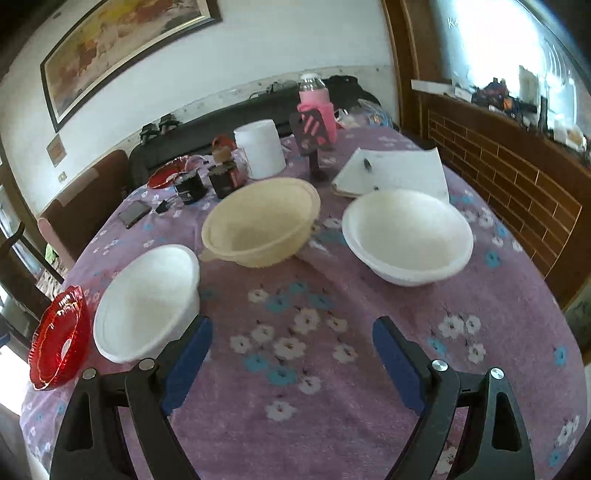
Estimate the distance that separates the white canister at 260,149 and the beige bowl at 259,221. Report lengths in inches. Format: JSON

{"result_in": 6.7}

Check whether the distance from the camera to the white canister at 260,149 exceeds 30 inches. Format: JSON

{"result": false}

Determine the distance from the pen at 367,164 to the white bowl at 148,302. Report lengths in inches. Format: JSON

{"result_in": 15.9}

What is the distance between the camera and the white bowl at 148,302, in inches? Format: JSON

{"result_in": 9.1}

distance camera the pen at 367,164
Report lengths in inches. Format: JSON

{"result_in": 14.5}

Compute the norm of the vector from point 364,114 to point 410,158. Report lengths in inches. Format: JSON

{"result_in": 33.1}

